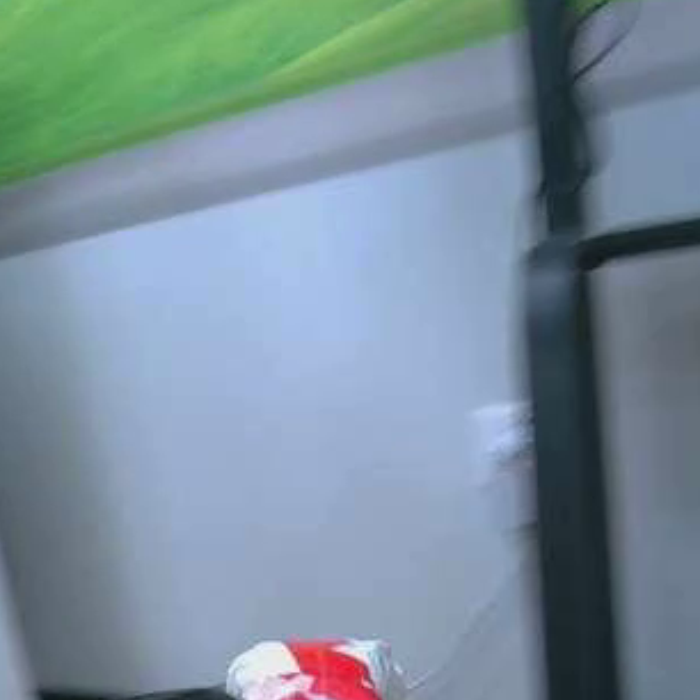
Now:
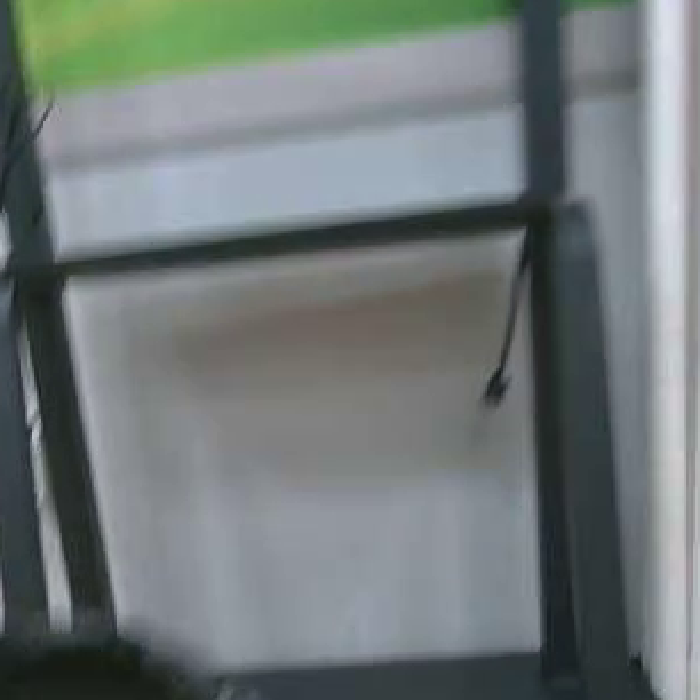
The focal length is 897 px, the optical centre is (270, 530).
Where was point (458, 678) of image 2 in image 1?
out of view
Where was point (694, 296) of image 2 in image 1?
out of view
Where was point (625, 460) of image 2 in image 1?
out of view
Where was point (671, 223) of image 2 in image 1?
out of view
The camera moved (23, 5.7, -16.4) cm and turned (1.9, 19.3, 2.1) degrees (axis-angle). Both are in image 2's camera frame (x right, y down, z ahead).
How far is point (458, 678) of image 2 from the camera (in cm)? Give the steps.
In image 1: out of view, so can't triangulate
Depth by eye ≈ 103.2 cm
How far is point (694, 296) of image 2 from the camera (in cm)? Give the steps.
In image 1: out of view, so can't triangulate
Depth by eye ≈ 84.1 cm
